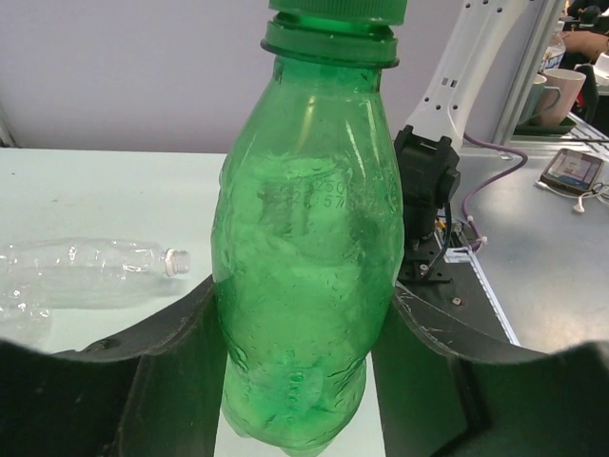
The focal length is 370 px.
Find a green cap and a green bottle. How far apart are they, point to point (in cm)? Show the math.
Green cap: pixel (339, 32), depth: about 8.0 cm
Green bottle: pixel (307, 237), depth: about 9.1 cm
Difference in the image plane: about 4.5 cm
Depth difference = 9.1 - 8.0 = 1.1 cm
Total distance = sqrt(difference in the image plane^2 + depth difference^2) = sqrt(4.5^2 + 1.1^2) = 4.6 cm
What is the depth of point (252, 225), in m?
0.093
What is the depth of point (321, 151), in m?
0.088
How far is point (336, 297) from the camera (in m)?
0.099
